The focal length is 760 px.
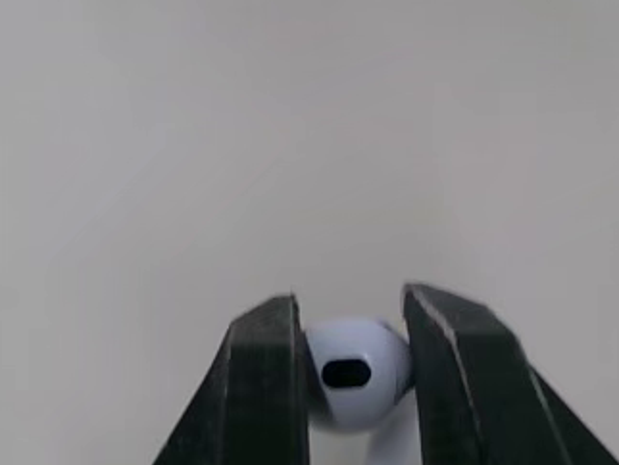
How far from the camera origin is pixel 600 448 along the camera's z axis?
0.224ft

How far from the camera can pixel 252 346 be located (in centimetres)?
8.0

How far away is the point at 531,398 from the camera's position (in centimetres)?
7.2

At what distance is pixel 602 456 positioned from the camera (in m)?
0.068

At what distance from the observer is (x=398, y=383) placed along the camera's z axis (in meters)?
0.092

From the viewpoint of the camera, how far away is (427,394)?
83 mm

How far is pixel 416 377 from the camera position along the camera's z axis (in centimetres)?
8.8
